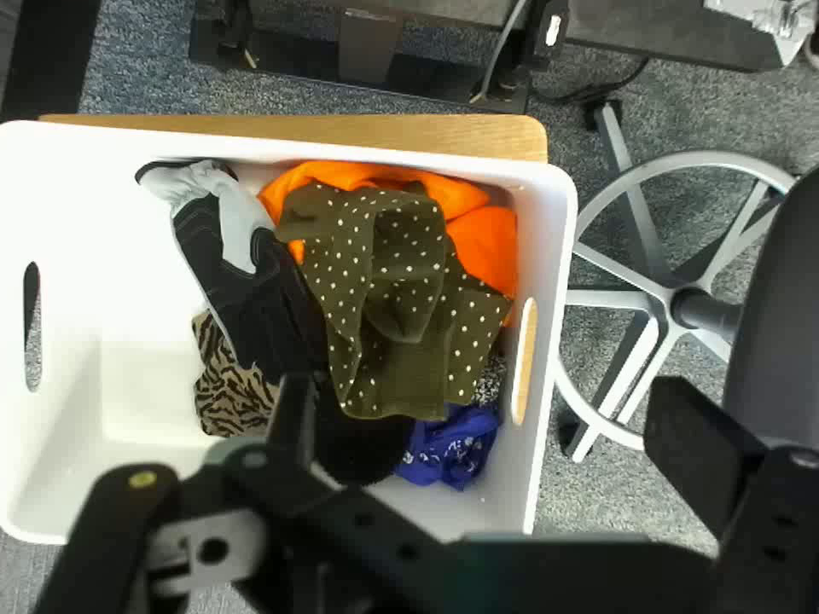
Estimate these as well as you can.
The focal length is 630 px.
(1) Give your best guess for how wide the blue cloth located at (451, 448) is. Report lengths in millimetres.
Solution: 71 millimetres
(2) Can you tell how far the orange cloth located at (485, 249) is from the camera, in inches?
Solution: 19.9 inches
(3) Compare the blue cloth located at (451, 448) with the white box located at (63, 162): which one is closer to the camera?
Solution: the white box
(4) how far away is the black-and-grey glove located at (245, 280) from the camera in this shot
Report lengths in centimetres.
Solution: 52.7 centimetres
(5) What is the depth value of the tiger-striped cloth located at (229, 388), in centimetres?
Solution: 55.6 centimetres
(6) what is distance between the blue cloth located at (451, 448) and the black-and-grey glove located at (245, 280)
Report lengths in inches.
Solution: 8.9 inches
